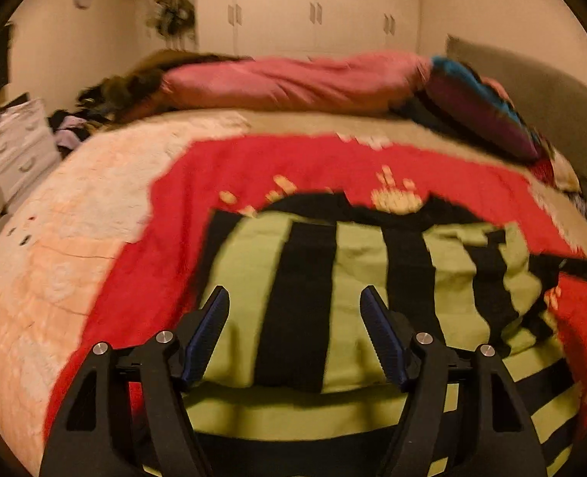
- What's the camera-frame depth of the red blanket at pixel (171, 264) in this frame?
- approx. 20.3 centimeters
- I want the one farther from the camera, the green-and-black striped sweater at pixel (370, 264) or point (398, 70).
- point (398, 70)
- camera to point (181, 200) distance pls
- approx. 26.0 centimeters
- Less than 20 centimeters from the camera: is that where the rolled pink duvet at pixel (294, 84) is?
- no
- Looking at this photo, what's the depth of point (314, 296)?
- approx. 16.5 centimeters
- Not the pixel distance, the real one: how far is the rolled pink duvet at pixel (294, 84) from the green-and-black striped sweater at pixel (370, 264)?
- approx. 62.6 centimeters
